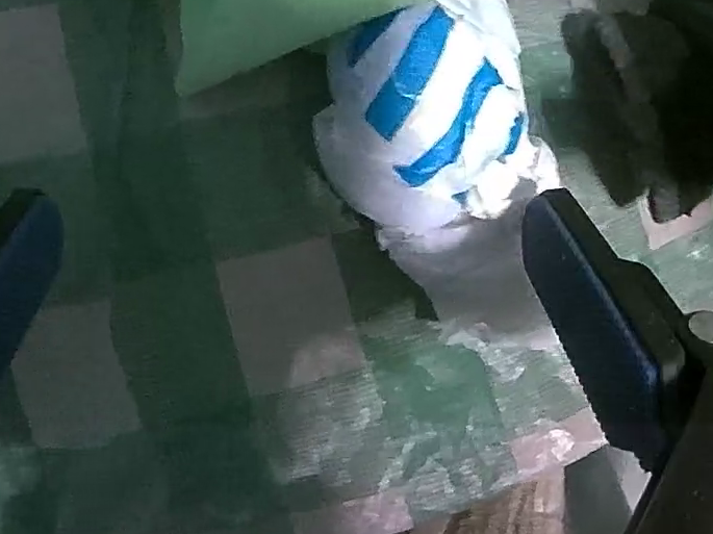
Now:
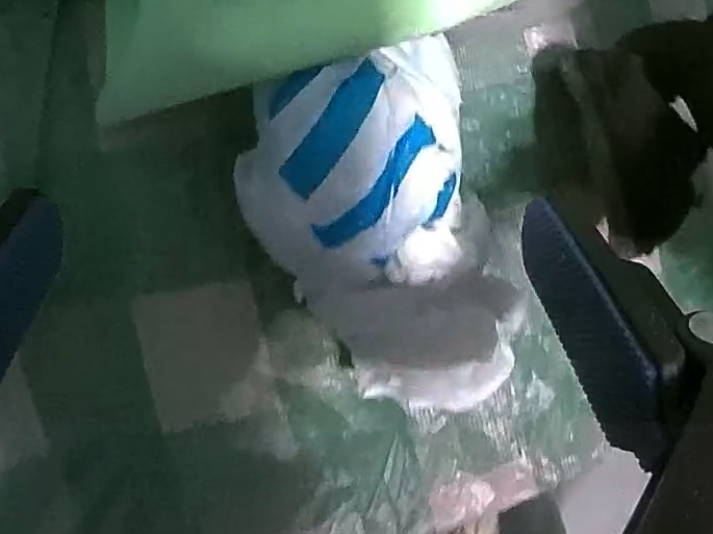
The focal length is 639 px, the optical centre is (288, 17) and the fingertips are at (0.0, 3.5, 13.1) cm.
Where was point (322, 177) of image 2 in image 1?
[402, 118]
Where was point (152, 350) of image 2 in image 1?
[237, 313]
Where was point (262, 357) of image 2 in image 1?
[346, 313]
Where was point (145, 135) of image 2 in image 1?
[225, 101]
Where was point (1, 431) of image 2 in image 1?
[94, 405]
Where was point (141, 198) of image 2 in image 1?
[222, 162]
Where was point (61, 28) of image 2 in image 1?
[139, 6]
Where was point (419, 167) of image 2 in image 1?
[490, 105]
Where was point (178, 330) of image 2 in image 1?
[262, 291]
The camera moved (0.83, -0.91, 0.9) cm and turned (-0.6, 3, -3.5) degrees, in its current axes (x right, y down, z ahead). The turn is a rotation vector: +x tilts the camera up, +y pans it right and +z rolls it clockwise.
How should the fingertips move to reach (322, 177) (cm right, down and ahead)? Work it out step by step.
Match in image 1: (402, 118)
Lens distortion: small
Corrected for the turn = (402, 118) rotated by (0.6, -3, 3.5) degrees = (362, 116)
Shift in y = 116 - 177 = -61 px
Pixels from centre = 116 - 17 = 99 px
Depth = (focal length * move down - pixels from centre * move ahead) / shift = (639 * (-0.91) - 99 * 0.9) / (-61) = (-581.49 - 89.1) / (-61) = -670.59 / (-61) = 11.0 cm
Right of the camera = (x - centre x) * depth / focal length = (322 - 288) * 11.0 / 639 = 0.6 cm
Down from the camera = (y - centre y) * depth / focal length = (177 - 17) * 11.0 / 639 = 2.8 cm
Offset = (right, down, depth) - fingertips = (0.6, 2.8, 11.0) - (0.0, 3.5, 13.1) = (0.6, -0.7, -2.1) cm
Is that point where the fingertips would close? maybe
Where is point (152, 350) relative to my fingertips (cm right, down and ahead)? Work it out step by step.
Match in image 1: (237, 313)
Lens distortion: too large to triangulate
Estimated depth ~ 13.1 cm
Right of the camera ~ -3.1 cm
Down from the camera ~ 7.7 cm
Offset = (right, down, depth) - fingertips = (-3.1, 7.7, 13.1) - (0.0, 3.5, 13.1) = (-3.1, 4.2, 0.0) cm
Is that point where the fingertips would close? no
